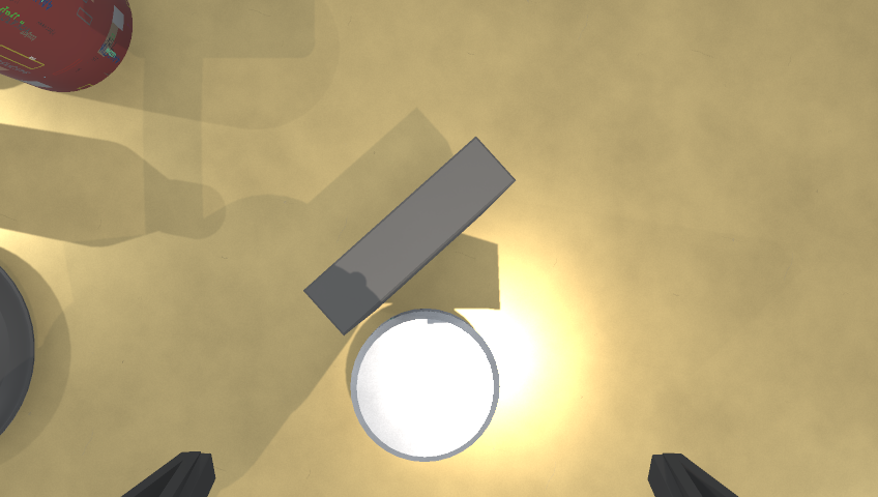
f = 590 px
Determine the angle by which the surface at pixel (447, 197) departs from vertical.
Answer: 90 deg
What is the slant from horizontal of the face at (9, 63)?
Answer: 87 deg
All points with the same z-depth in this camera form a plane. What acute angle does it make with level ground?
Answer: 3 deg
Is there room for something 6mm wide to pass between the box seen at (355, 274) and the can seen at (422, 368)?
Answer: Yep
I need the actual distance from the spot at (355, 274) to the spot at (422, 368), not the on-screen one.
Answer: 129mm
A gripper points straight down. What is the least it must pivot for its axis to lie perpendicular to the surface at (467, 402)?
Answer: 0 deg
